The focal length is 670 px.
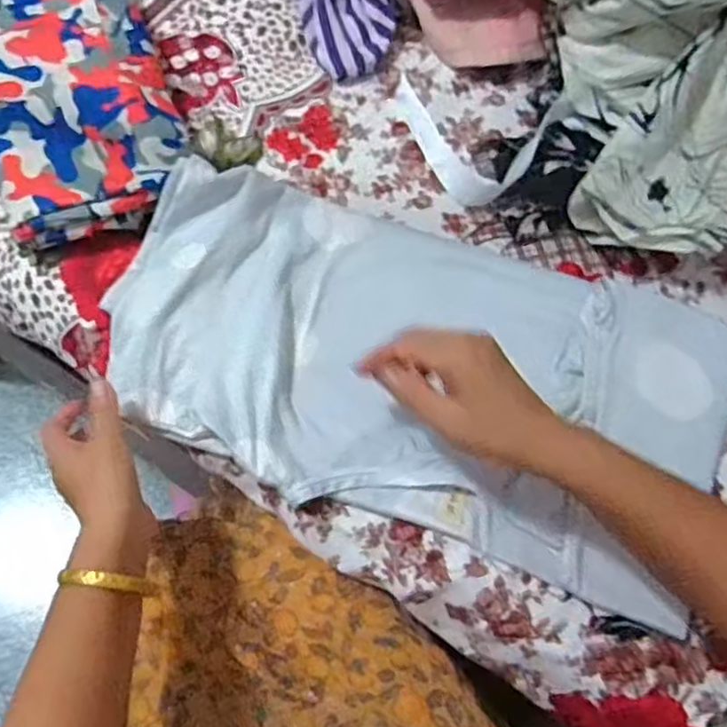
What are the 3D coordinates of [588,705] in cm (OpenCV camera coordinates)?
(15.5, 23.9, 48.0)

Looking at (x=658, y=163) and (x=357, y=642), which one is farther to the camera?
(x=658, y=163)

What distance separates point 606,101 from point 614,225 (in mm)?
101

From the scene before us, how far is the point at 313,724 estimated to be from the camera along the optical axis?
0.483m

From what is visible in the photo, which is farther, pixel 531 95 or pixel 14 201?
pixel 531 95

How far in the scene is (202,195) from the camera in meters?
0.523

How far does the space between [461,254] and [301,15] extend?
28.9 centimetres

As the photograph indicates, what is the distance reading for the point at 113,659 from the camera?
0.359 meters

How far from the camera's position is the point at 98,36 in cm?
54.9

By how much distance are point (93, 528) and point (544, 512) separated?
1.007ft

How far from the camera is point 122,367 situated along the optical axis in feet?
1.668

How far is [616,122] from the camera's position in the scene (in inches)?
22.30

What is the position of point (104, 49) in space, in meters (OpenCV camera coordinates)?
(-0.217, -0.261, 0.546)

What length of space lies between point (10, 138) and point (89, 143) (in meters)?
0.059

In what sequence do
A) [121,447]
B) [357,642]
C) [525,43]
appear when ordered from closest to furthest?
[121,447], [357,642], [525,43]

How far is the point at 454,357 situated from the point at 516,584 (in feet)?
0.596

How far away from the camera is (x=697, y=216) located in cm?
55.6

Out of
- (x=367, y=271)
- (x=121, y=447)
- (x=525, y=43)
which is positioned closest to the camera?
(x=121, y=447)

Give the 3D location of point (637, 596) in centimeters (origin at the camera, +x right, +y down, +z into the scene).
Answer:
(18.4, 15.9, 47.0)

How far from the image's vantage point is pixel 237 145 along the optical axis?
59.0cm

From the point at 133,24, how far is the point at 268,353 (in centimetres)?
31.9

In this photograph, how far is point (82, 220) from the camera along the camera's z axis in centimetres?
50.1
